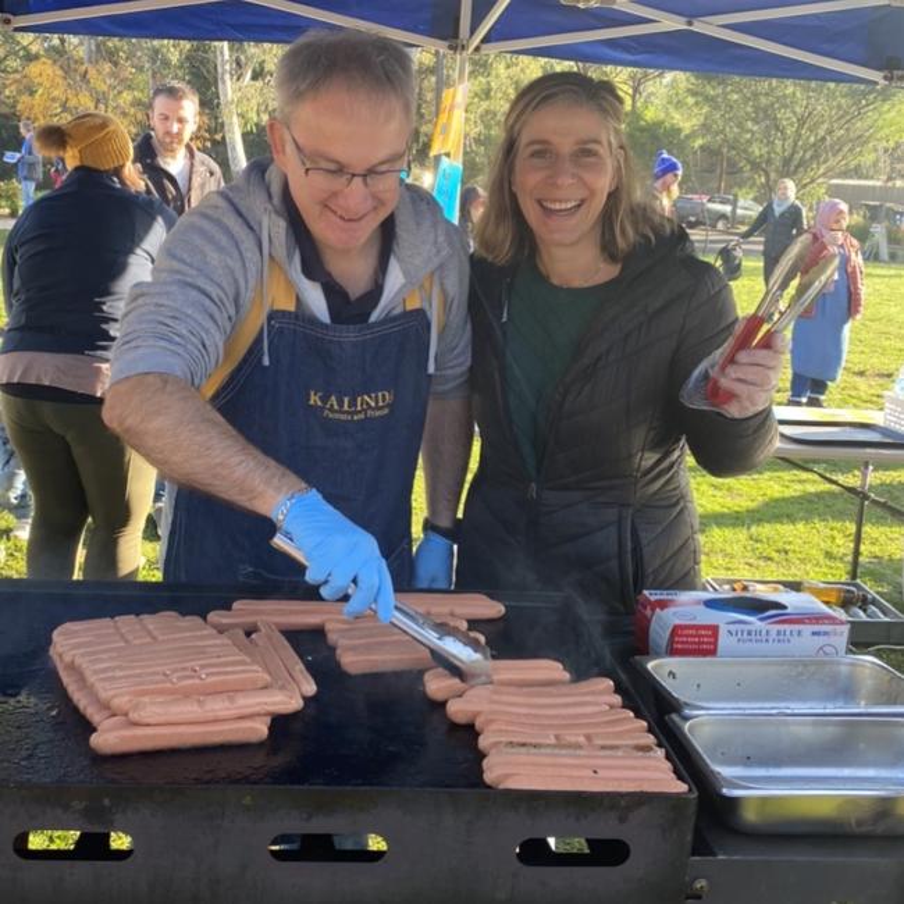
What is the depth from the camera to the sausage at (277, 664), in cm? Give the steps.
Edges: (253, 634), (299, 707)
True size parallel to the image plane ≈ 17.1 cm
Apparent size = √((299 - 253)² + (707 - 634)²) = 86 px
Focal length ≈ 1030 px
Distance = focal length · true size / apparent size = 1030 · 17.1 / 86 = 204.8 cm
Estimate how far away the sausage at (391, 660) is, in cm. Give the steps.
Edges: (338, 663), (431, 656)
True size parallel to the image plane ≈ 19.6 cm
Apparent size = √((431 - 338)² + (663 - 656)²) = 93 px
Distance = focal length · true size / apparent size = 1030 · 19.6 / 93 = 217.1 cm
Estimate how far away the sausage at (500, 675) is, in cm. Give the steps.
Edges: (424, 686), (568, 672)
True size parallel to the image plane ≈ 29.4 cm
Apparent size = √((568 - 424)² + (686 - 672)²) = 145 px
Distance = focal length · true size / apparent size = 1030 · 29.4 / 145 = 208.8 cm
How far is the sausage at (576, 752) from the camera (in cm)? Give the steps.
Edges: (487, 753), (664, 752)
True size parallel to the image plane ≈ 30.9 cm
Apparent size = √((664 - 487)² + (753 - 752)²) = 177 px
Distance = focal length · true size / apparent size = 1030 · 30.9 / 177 = 179.8 cm
